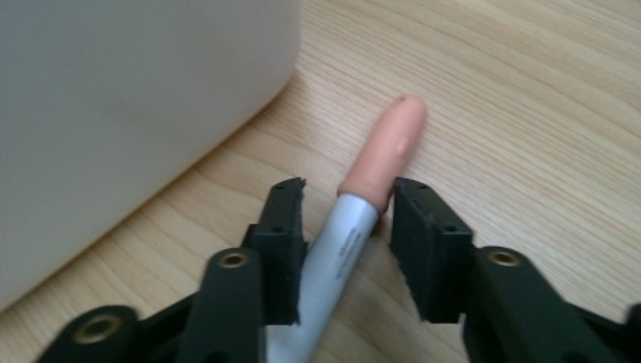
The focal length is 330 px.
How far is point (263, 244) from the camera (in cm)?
6.7
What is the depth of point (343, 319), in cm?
10.1
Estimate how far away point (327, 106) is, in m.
0.134
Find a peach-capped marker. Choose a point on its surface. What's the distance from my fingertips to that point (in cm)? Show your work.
Where the fingertips would meet: at (345, 200), depth ≈ 11.2 cm
Peach-capped marker: at (383, 155), depth ≈ 9.5 cm
Forward = object depth − fingertip depth = 9.5 − 11.2 = -1.7 cm
Right of the fingertips ≈ 0.9 cm
Down from the fingertips ≈ -1.4 cm
Straight-line distance = √(forward² + right² + down²) = √((-1.7)² + 0.9² + (-1.4)²) = 2.4 cm
